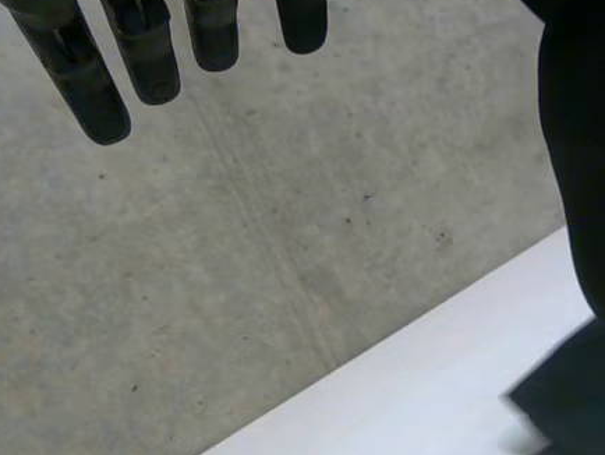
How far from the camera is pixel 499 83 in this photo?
2.531 ft

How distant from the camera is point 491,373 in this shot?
1.432 ft

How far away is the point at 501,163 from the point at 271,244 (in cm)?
35.1

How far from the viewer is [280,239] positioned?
65.0cm

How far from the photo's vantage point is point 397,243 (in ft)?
2.288

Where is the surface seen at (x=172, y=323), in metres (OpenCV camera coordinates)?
(-0.143, 0.106, 0.601)

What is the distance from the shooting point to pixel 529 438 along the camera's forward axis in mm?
326

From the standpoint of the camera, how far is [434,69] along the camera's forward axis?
29.10 inches

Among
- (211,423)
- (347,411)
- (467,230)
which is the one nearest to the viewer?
(347,411)

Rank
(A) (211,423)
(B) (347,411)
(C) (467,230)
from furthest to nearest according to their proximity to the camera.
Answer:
(C) (467,230) → (A) (211,423) → (B) (347,411)

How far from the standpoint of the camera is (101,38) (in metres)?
0.609

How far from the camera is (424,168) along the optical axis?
72.0 centimetres

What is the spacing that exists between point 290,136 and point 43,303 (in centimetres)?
33.0

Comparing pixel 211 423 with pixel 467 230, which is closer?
pixel 211 423

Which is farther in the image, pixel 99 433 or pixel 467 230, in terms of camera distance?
pixel 467 230

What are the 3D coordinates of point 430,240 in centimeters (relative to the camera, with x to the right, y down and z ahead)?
(16.7, 1.8, 71.2)

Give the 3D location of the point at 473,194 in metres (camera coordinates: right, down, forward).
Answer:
(0.232, -0.044, 0.740)

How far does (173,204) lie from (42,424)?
26.5cm

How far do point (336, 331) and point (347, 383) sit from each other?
0.086 metres

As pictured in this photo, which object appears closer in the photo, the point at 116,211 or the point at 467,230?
the point at 116,211

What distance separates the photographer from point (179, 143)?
2.049ft

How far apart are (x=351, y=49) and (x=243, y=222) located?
26.3 centimetres

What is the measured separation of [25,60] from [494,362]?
0.548 m
